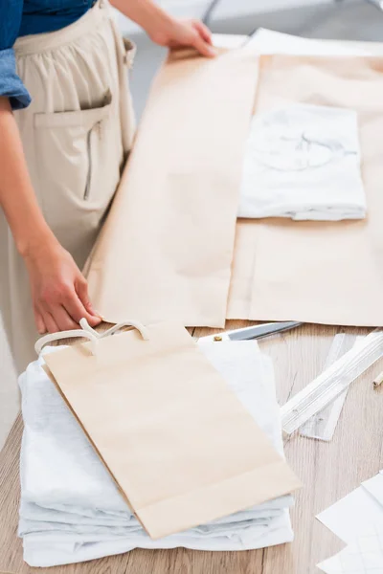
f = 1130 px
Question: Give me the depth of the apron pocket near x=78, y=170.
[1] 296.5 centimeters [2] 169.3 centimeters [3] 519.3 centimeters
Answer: 2

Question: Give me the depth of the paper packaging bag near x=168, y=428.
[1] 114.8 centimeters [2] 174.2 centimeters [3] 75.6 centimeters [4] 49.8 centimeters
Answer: 1

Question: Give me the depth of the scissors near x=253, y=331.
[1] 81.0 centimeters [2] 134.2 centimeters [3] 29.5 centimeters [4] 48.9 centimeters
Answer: 2

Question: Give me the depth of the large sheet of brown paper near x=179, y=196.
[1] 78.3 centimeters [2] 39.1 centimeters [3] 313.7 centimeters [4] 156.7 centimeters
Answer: 4

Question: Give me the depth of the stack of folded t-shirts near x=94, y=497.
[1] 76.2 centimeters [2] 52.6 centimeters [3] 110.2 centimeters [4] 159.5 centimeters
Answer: 3

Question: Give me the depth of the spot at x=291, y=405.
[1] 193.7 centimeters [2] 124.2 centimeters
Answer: 2

